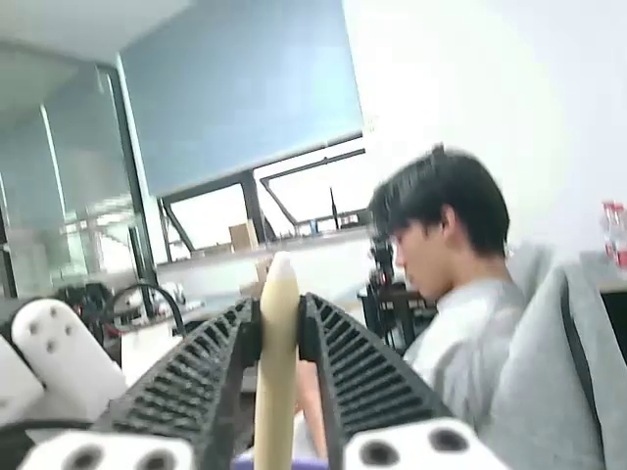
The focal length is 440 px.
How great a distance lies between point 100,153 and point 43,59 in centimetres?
67.0

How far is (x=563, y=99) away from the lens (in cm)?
175.6

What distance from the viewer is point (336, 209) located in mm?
2443

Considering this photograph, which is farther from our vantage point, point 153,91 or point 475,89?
point 153,91

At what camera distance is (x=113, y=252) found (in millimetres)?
3061

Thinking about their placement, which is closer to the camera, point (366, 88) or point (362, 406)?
point (362, 406)

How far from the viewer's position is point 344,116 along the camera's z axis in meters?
2.302

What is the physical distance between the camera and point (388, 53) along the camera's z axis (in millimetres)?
2119

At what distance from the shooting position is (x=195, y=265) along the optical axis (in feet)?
10.171

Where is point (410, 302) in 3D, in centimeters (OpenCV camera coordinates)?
(27.8, 21.1, 139.3)

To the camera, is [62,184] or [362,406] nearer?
[362,406]

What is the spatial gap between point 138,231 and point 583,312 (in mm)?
3140

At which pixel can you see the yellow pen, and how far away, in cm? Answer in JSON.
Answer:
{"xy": [276, 324], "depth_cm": 13.2}

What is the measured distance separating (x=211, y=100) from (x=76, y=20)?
2.869ft

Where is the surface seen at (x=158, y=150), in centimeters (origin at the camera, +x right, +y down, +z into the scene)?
(-112.8, -58.4, 303.6)

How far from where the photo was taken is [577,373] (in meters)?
0.521

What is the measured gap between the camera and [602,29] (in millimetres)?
1655

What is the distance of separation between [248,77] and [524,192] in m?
1.637
